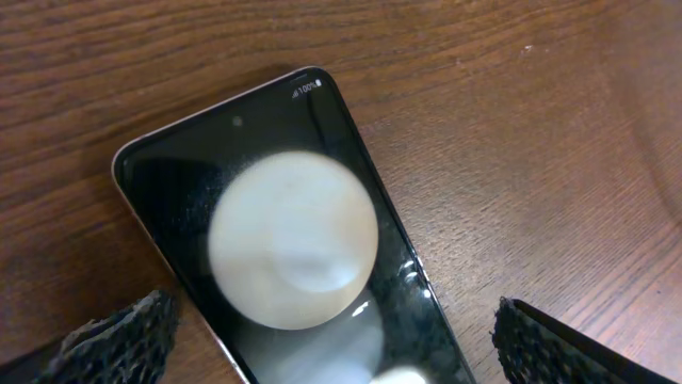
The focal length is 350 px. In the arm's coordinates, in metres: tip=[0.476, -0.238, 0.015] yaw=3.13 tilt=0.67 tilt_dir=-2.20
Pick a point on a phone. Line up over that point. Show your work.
Phone: at (387, 342)
Spot straight below the gripper: (317, 302)
Error right in the picture ≈ 0.027 m
Error up in the picture ≈ -0.018 m
Picture right, in the arm's axes = (cos(yaw), sin(yaw)) = (cos(3.13), sin(3.13)) = (-1.000, 0.012)
Picture up, in the arm's axes = (-sin(yaw), cos(yaw)) = (-0.012, -1.000)
Move = error right × picture right + error up × picture up = 0.027 × (-1.000, 0.012) + (-0.018) × (-0.012, -1.000) = (-0.027, 0.018) m
Target = tip + move = (0.476, -0.238) + (-0.027, 0.018) = (0.449, -0.220) m
Length of the move = √((-0.027)² + 0.018²) = 0.032 m
Lined up before the move (within 0.02 m)? 0.032 ≥ 0.02, so no
